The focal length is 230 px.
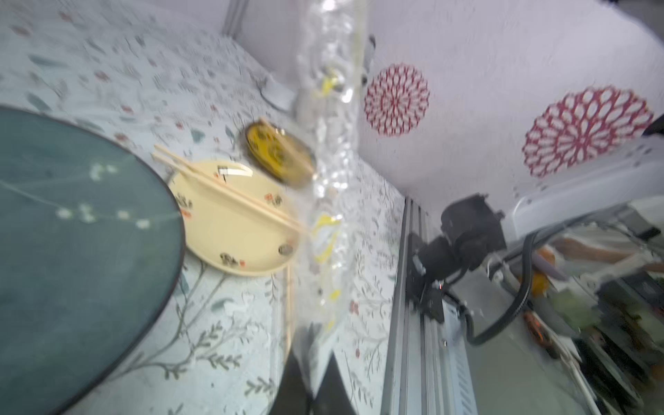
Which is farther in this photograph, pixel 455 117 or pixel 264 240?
pixel 455 117

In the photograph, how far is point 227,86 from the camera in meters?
0.467

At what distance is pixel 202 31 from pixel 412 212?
697 millimetres

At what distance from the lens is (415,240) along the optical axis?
494 mm

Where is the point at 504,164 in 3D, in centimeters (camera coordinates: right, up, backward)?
(48.7, 10.0, -59.9)

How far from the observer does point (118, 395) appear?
129 millimetres

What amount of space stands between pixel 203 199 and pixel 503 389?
490 mm

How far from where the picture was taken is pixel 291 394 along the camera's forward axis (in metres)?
0.061

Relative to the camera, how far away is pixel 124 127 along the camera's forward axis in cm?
25.4

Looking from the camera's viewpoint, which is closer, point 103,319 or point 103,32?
point 103,319

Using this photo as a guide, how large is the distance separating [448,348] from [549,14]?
2.156 feet

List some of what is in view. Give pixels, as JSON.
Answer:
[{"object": "packaging", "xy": [331, 180]}]

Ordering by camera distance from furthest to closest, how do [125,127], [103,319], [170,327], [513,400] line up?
1. [513,400]
2. [125,127]
3. [170,327]
4. [103,319]

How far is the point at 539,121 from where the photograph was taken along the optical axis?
1.795ft

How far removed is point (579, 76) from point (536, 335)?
0.549m

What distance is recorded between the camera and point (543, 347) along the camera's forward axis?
0.535 meters

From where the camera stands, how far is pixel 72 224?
161 millimetres

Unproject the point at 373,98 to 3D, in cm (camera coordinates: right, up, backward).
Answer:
(16.4, 28.9, -66.6)
